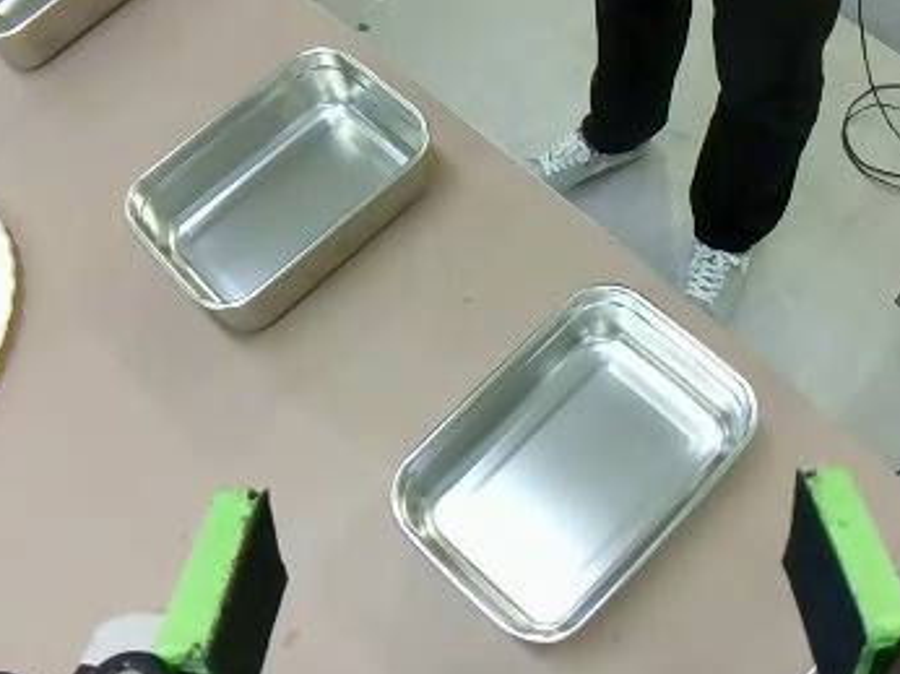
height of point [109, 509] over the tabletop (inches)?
Its height is 0.0 in.
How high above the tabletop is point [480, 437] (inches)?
Its height is 0.9 in.
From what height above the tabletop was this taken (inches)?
The camera is at 20.9 in.
